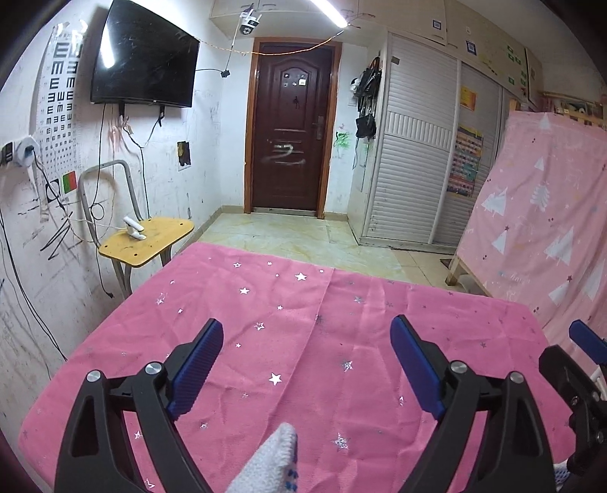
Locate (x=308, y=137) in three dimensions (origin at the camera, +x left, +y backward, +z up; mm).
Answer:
(-37, -2256, 1289)

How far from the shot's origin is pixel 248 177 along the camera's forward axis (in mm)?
2396

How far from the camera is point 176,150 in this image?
52.95 inches

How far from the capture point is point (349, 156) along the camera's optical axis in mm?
2278

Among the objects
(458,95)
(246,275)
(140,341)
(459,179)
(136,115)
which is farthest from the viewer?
(459,179)

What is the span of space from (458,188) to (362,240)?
1.127m

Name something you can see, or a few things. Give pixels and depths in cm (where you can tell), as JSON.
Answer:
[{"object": "pink star-printed tablecloth", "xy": [304, 341], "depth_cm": 20.8}, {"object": "black wall-mounted television screen", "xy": [145, 62]}, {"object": "dark door", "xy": [291, 129], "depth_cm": 221.7}]

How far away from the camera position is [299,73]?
1.892 meters

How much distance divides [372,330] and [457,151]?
2.255 m

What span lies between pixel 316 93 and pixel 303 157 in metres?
0.749

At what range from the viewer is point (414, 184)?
181.6 cm

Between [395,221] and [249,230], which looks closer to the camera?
[395,221]

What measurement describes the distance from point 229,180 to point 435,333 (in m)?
2.584

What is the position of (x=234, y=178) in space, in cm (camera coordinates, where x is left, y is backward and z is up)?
(78.8, -240.4, 88.2)

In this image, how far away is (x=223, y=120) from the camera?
2.050m

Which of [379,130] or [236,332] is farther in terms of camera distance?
[379,130]

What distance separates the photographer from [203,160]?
6.146 ft

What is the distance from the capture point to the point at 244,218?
2.456 meters
